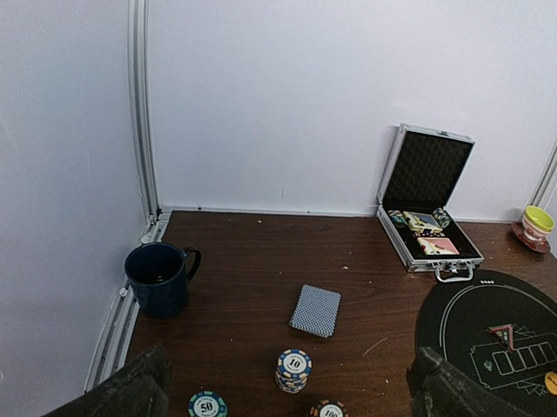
From where the camera sits, does the surface at [484, 179] lie nearer than the surface at [224, 11]?

No

What depth does the camera see the surface at [441, 100] at?

57.7 centimetres from the camera.

Relative to the camera, is the surface at [311, 378] farther off than the surface at [201, 29]?

No

Find the distance between the surface at [97, 167] and the camera.

About 39.9 centimetres from the camera.

Say the depth of the surface at [524, 249].

Roughly 66.0 centimetres.

